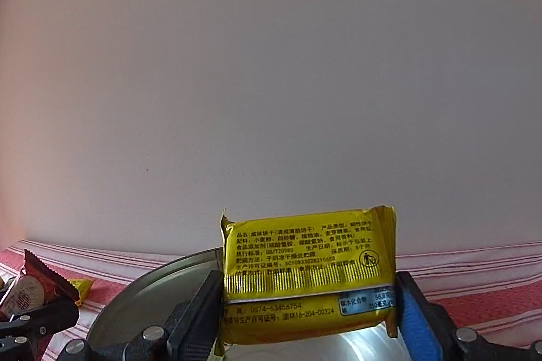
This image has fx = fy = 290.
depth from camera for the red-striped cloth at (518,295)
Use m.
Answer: 0.278 m
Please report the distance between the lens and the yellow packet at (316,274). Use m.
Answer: 0.104 m
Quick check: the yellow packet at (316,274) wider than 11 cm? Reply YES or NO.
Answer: NO
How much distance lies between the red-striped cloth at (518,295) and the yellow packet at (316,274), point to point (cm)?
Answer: 32.6 cm
